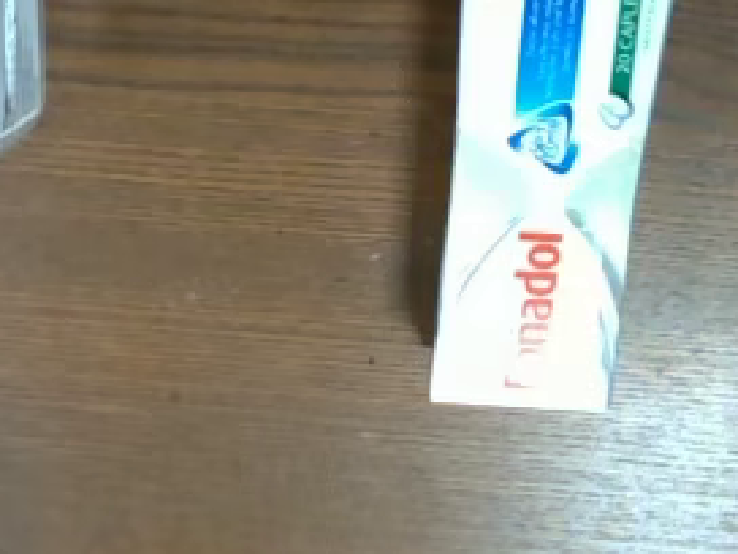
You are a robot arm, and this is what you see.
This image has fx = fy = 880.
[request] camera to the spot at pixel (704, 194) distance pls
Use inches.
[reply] 9.8 in or so.
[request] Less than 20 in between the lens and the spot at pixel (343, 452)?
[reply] yes
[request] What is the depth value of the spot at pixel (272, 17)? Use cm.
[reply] I'd say 23.4 cm.
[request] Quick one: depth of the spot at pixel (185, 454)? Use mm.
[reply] Estimated at 291 mm.
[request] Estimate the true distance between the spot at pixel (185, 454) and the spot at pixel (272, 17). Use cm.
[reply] Estimated: 14.2 cm.
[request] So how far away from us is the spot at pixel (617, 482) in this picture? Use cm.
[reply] 28.9 cm.
